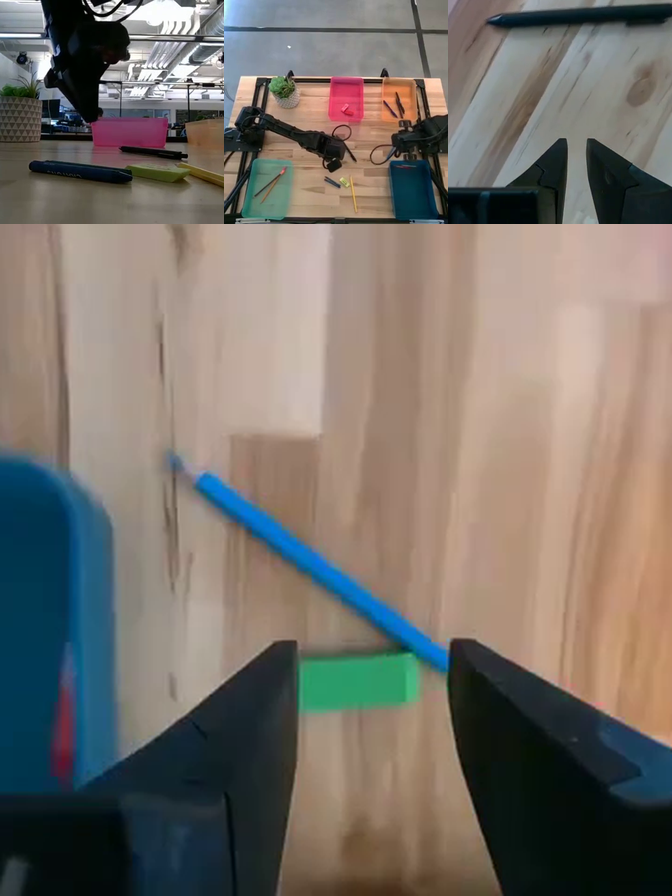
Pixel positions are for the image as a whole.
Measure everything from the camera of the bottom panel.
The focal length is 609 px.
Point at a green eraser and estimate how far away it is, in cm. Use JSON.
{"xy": [359, 680], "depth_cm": 23.1}
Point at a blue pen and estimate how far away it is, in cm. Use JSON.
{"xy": [312, 570], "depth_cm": 22.5}
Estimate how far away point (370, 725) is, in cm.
23.9
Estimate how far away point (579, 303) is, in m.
0.226
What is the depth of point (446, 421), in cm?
22.7
